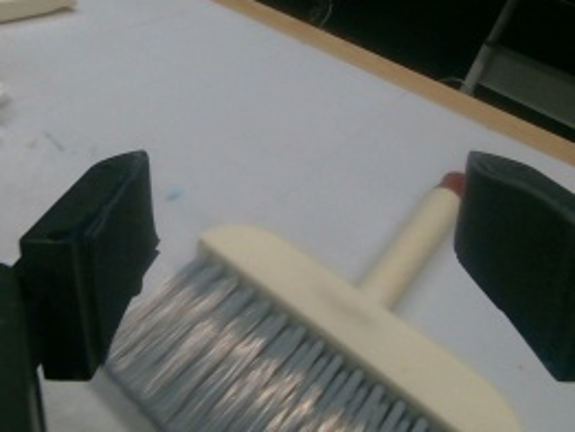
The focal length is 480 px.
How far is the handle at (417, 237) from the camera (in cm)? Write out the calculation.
Real size ≈ 2.4 cm
Opposite edges: (402, 226), (436, 251)
Apparent size = sqrt((436 - 402)^2 + (251 - 226)^2) = 42 px
Distance from the camera = focal length * real size / apparent size = 480 * 2.4 / 42 = 27.4 cm
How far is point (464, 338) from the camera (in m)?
0.239
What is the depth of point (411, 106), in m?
0.432
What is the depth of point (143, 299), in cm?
21.9
